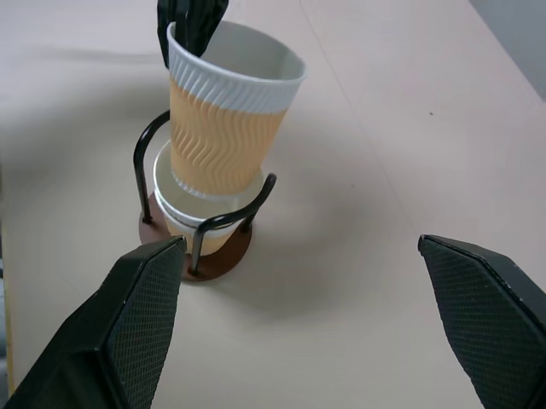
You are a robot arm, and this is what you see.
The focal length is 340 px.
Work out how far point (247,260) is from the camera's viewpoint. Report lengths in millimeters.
318mm
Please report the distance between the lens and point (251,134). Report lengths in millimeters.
168mm
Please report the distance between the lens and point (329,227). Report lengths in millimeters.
355mm
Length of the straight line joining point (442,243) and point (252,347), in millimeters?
233mm
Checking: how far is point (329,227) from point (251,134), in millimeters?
209mm
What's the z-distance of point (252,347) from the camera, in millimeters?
288mm
